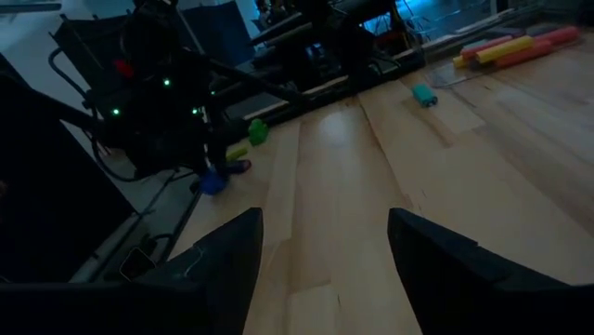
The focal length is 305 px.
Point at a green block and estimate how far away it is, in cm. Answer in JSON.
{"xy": [257, 131], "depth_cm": 66.3}
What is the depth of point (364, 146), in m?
0.471
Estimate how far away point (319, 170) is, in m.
0.466
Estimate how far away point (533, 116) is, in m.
0.367
